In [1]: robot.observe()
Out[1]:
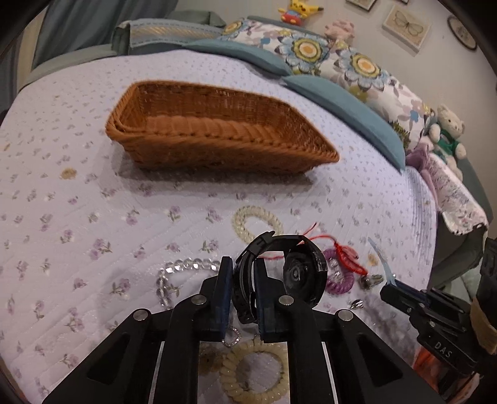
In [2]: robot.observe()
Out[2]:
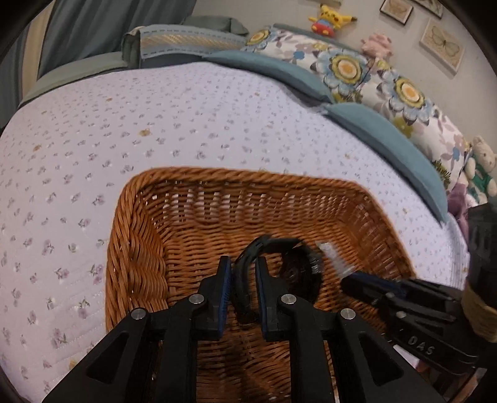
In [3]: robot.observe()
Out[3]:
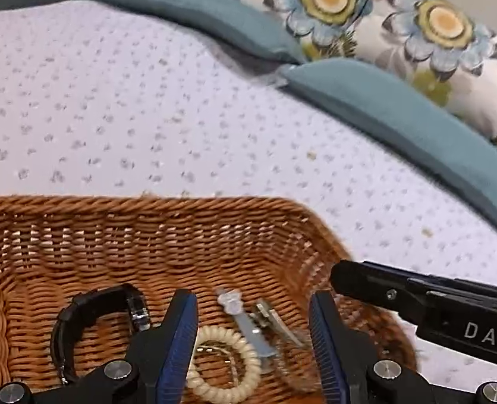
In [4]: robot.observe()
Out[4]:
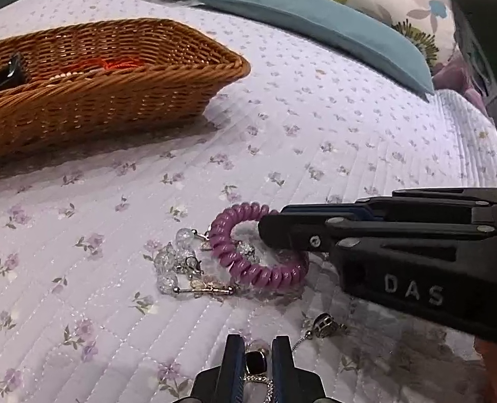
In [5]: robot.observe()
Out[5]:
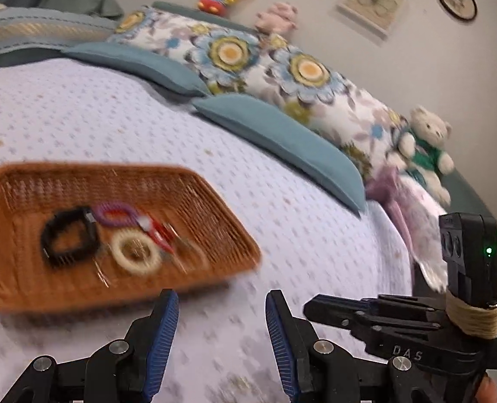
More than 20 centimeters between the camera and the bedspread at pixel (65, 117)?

Yes

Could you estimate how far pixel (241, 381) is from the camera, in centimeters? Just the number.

21.6

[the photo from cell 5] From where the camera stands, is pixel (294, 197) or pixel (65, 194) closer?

pixel (65, 194)

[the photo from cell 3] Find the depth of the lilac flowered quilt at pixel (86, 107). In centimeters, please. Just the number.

45.1

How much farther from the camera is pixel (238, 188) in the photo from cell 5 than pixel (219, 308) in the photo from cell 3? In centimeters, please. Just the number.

32.3

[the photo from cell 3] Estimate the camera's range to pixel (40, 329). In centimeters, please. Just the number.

19.9

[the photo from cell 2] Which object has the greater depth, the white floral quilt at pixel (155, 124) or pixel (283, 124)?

pixel (283, 124)

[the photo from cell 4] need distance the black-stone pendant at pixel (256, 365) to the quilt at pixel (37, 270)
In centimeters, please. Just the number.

11.3

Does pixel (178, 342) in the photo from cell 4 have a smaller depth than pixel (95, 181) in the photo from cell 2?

Yes

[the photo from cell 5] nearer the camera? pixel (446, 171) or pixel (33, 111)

pixel (33, 111)

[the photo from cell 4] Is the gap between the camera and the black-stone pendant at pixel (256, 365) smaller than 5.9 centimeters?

No

